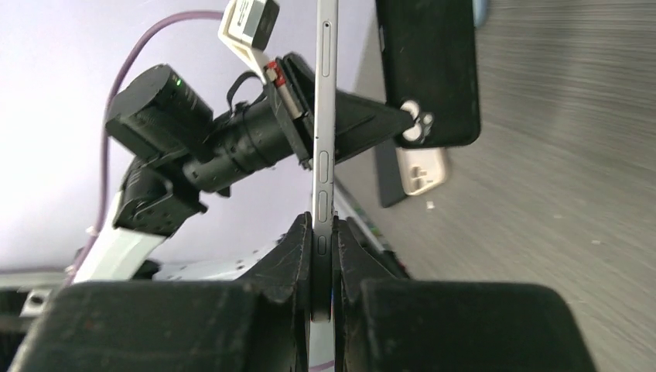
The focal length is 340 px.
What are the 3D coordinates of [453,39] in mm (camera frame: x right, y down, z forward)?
(99, -118, 267)

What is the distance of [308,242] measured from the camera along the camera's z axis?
115 mm

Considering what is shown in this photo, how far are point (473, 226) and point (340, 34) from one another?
0.499m

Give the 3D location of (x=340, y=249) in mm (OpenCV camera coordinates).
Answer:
(3, 19, 103)

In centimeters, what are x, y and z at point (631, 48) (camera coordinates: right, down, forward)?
(22.2, -10.2, 24.5)

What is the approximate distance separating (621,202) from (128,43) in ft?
2.335

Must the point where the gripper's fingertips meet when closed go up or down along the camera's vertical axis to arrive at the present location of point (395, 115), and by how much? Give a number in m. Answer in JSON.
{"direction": "up", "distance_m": 0.079}

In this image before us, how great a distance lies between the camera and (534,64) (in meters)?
0.314

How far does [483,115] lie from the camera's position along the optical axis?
1.202 feet

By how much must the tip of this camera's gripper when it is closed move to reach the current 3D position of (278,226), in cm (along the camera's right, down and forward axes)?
(-13.0, 8.4, 71.3)

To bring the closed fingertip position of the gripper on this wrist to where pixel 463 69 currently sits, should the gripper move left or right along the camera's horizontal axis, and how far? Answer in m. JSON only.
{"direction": "right", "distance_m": 0.108}

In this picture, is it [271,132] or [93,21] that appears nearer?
[271,132]

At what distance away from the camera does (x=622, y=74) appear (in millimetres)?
249

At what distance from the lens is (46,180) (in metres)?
0.638

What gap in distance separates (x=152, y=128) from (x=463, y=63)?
0.810 ft

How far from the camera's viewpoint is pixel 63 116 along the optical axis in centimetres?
59.9

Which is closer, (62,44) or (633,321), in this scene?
(633,321)

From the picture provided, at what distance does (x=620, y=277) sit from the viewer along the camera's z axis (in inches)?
9.56

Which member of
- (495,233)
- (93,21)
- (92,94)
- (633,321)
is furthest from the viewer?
(92,94)

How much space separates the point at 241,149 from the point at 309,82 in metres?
0.081

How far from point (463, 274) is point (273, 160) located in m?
0.250

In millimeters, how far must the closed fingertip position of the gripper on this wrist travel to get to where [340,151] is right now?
157

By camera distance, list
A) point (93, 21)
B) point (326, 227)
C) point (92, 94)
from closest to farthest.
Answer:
point (326, 227) → point (93, 21) → point (92, 94)

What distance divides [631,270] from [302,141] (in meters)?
0.261

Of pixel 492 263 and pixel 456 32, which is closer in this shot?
pixel 456 32

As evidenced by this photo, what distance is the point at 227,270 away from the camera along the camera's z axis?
1.670 ft

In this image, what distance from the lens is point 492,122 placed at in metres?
0.356
